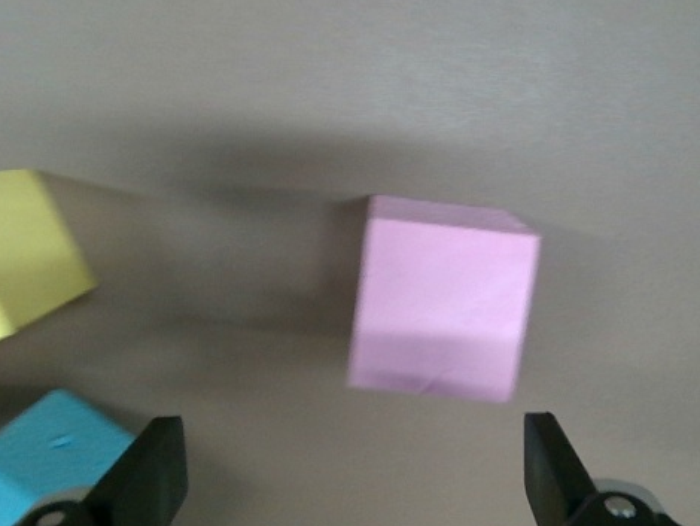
Imagine arms parked at each side of the frame. Which arm, left or right, would need to stretch more to reach the light blue block @ <60, 446>?
[a] left [b] right
Answer:
b
To slide the pink block @ <447, 270> until it touches the light blue block @ <60, 446>, which way, right or left, must the pink block @ <447, 270> be pushed as seen in the image?
[a] right [b] left
Answer:
b
